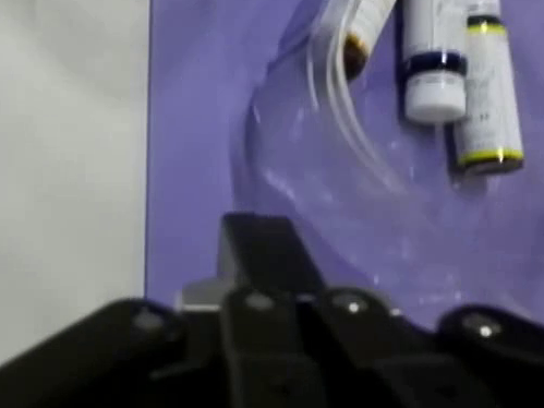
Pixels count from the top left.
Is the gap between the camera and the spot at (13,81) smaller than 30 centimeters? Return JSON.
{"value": true}

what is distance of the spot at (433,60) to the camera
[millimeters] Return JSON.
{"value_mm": 329}

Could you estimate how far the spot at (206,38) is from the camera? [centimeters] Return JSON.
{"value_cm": 27.1}

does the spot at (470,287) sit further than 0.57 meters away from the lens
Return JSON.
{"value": false}

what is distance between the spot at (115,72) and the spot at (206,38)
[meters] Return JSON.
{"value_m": 0.040}

